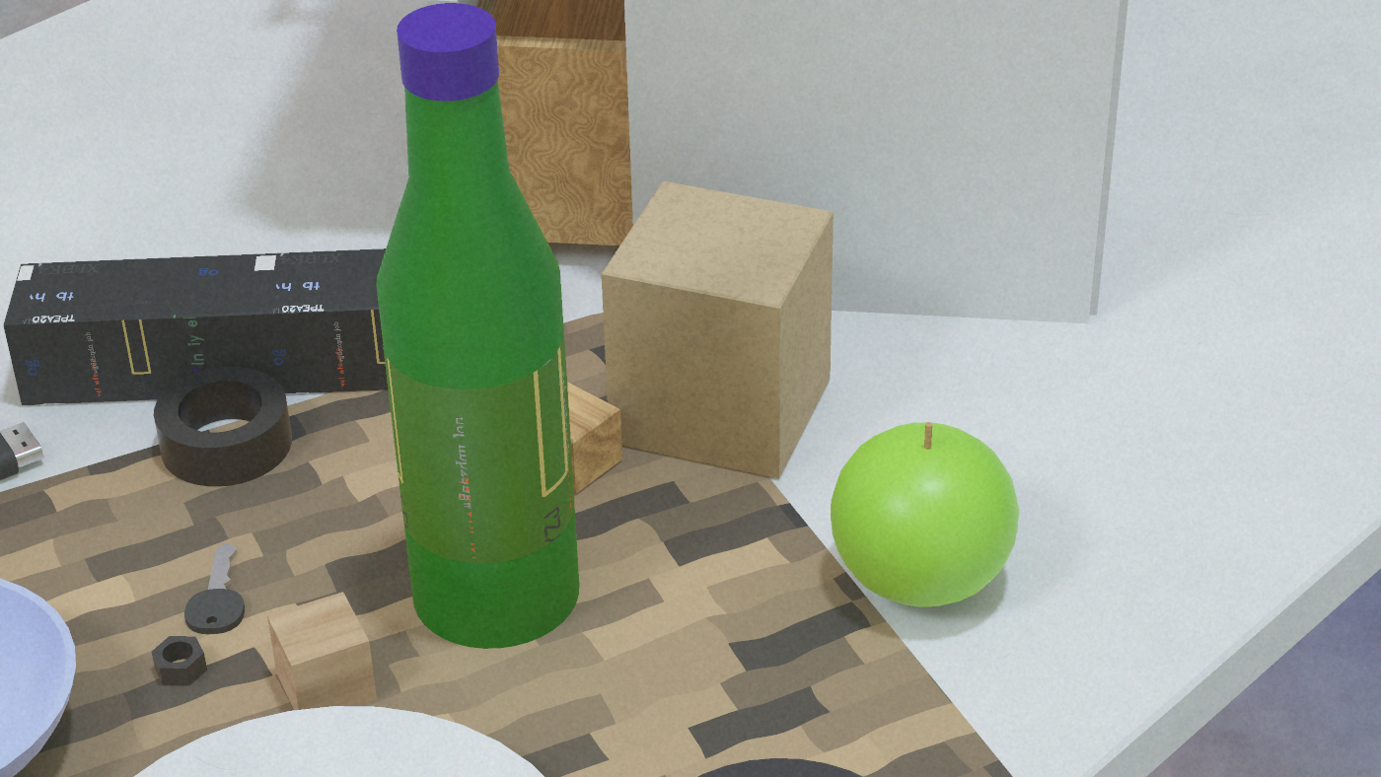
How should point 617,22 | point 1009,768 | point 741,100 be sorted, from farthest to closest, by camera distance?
point 617,22
point 741,100
point 1009,768

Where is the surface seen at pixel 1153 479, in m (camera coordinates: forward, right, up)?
(0.950, 0.174, -0.034)

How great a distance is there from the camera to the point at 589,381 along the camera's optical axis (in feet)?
3.294

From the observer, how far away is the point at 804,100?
979 millimetres

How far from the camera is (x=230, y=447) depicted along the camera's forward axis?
37.24 inches

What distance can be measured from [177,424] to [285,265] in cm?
8.3

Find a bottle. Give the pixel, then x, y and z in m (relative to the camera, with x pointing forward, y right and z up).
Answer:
[474,355], at (0.805, -0.069, 0.011)

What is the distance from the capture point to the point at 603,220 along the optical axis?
41.34 inches

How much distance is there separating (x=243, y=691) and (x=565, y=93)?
0.938ft

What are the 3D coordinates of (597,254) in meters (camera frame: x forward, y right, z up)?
(1.074, -0.040, 0.057)

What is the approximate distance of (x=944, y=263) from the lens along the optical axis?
1.018 meters

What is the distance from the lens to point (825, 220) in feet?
3.105

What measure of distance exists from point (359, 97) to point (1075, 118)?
0.370 meters

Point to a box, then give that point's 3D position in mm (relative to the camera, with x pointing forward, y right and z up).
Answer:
[719,326], at (918, 11, 22)

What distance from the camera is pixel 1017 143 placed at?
0.980 meters

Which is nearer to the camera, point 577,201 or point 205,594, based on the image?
point 205,594

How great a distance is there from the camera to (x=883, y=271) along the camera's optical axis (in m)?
1.024

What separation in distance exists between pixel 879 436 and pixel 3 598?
12.15 inches

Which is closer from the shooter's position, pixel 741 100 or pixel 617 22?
pixel 741 100
